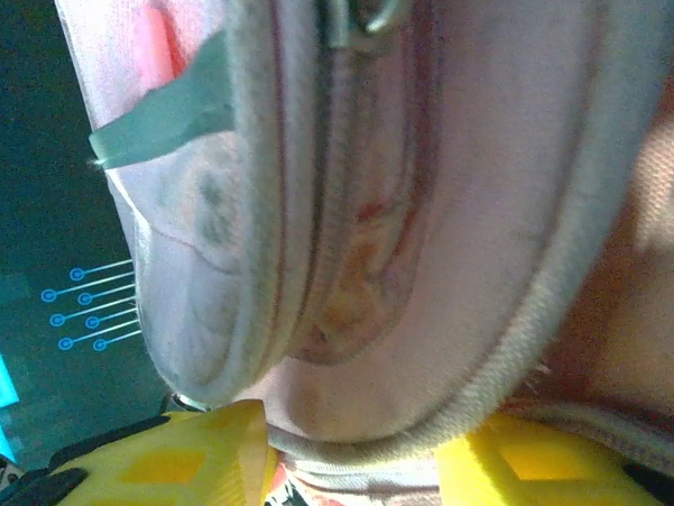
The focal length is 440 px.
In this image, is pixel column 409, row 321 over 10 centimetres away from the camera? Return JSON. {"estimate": false}
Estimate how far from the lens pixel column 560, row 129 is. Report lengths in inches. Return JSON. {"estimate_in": 2.2}
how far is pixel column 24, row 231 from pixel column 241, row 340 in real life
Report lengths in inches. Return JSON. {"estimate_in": 24.3}
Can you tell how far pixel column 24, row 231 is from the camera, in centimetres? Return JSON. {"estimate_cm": 56.2}
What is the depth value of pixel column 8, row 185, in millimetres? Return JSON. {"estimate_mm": 545}
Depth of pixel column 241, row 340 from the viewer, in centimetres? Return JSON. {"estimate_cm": 8.0}
